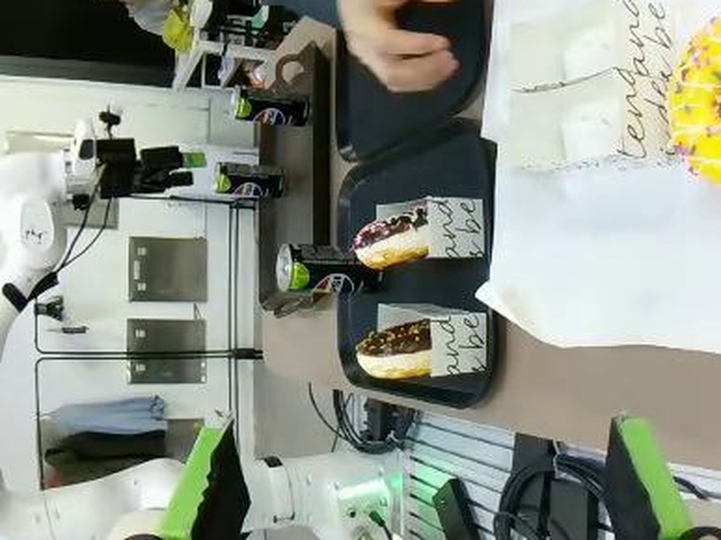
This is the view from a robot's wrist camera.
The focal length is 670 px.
foreground pick, the surface at (19, 34) vs the surface at (669, 365): The surface at (669, 365).
depth order the paper at (680, 267) vs the surface at (492, 429) - farther: The surface at (492, 429).
front-most of the surface at (151, 164), the surface at (187, 390): The surface at (151, 164).
camera-nearest of the surface at (502, 496) and the surface at (429, 457): The surface at (502, 496).
real distance the paper at (680, 267) to the surface at (19, 34): 201.5 inches.
